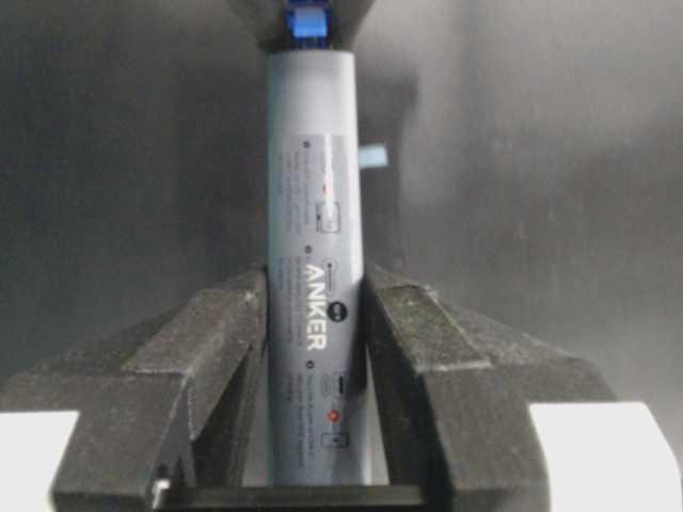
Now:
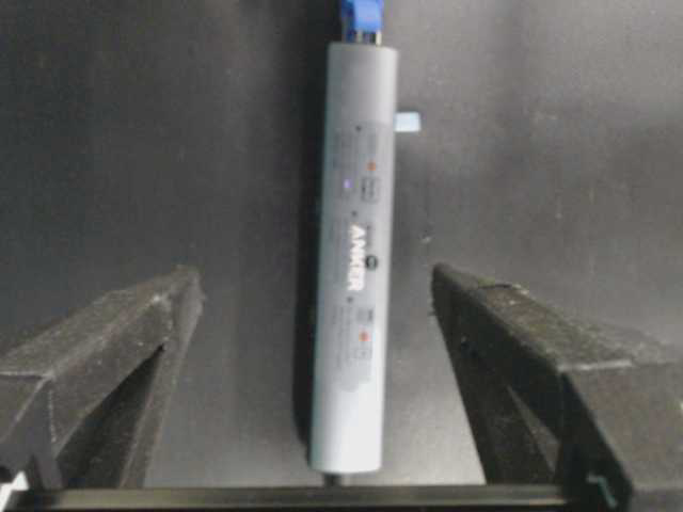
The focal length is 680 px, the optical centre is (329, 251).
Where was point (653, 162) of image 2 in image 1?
[607, 182]
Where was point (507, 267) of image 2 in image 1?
[475, 286]
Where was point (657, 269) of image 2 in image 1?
[618, 282]
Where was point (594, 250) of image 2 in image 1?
[557, 266]
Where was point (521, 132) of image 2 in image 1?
[481, 160]
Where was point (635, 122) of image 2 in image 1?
[588, 145]
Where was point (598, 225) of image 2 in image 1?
[559, 243]
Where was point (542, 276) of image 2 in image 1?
[509, 294]
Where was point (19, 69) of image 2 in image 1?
out of view
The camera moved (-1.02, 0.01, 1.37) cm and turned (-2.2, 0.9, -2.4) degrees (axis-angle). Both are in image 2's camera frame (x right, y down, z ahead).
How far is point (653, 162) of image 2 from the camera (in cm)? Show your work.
Match in image 1: (607, 182)
Lens distortion: small
With the camera's turn undone = (607, 182) rotated by (2.2, -0.9, 2.4) degrees = (599, 168)
Parallax in x = 599 - 653 = -54 px
Pixels from centre = 599 - 329 = 270 px
Depth = (focal length · move right - pixels from centre · move ahead) / parallax = (680 · (-1.02) - 270 · 1.37) / (-54) = (-693.6 - 369.9) / (-54) = -1063.5 / (-54) = 19.7 cm
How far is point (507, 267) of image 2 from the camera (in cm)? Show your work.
Match in image 1: (475, 286)
Lens distortion: small
With the camera's turn undone = (475, 286) rotated by (2.2, -0.9, 2.4) degrees = (463, 266)
Parallax in x = 463 - 507 = -44 px
Pixels from centre = 463 - 329 = 134 px
Depth = (focal length · move right - pixels from centre · move ahead) / parallax = (680 · (-1.02) - 134 · 1.37) / (-44) = (-693.6 - 183.58) / (-44) = -877.18 / (-44) = 19.9 cm
